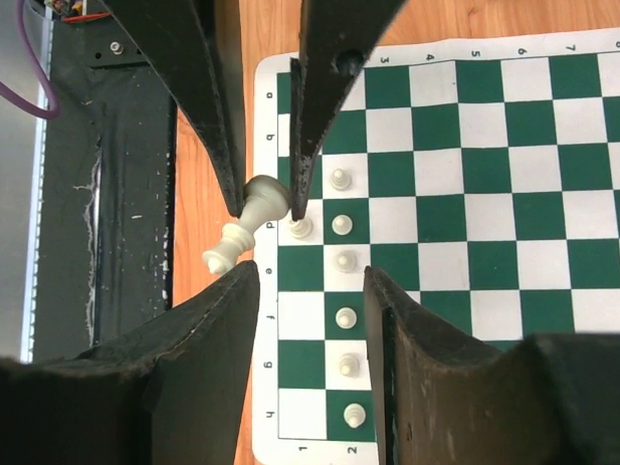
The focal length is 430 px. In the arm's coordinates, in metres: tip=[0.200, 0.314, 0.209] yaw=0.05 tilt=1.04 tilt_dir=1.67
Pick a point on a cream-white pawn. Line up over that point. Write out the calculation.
Cream-white pawn: pixel (266, 201)
Where the gripper would land: (339, 284)
Error right in the image ≈ -0.015 m
Error up in the image ≈ 0.026 m
Image right, in the arm's axes = (cos(yaw), sin(yaw)) = (cos(0.05), sin(0.05)) = (0.999, 0.050)
Image up, in the arm's axes = (-sin(yaw), cos(yaw)) = (-0.050, 0.999)
Move = error right × image right + error up × image up = -0.015 × (0.999, 0.050) + 0.026 × (-0.050, 0.999) = (-0.016, 0.025) m
New position = tip + move = (0.200, 0.314) + (-0.016, 0.025) = (0.184, 0.339) m
Distance to move = √((-0.016)² + 0.025²) = 0.030 m
Lined up before the move (within 0.02 m)? 0.030 ≥ 0.02, so no
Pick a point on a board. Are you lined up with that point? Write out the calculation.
Board: pixel (509, 144)
Where the gripper would land: (339, 284)
Error right in the image ≈ 0.136 m
Error up in the image ≈ 0.108 m
Image right, in the arm's axes = (cos(yaw), sin(yaw)) = (cos(0.05), sin(0.05)) = (0.999, 0.050)
Image up, in the arm's axes = (-sin(yaw), cos(yaw)) = (-0.050, 0.999)
Move = error right × image right + error up × image up = 0.136 × (0.999, 0.050) + 0.108 × (-0.050, 0.999) = (0.130, 0.115) m
New position = tip + move = (0.200, 0.314) + (0.130, 0.115) = (0.330, 0.429) m
Distance to move = √(0.130² + 0.115²) = 0.174 m
Lined up (within 0.02 m)? 0.174 ≥ 0.02, so no
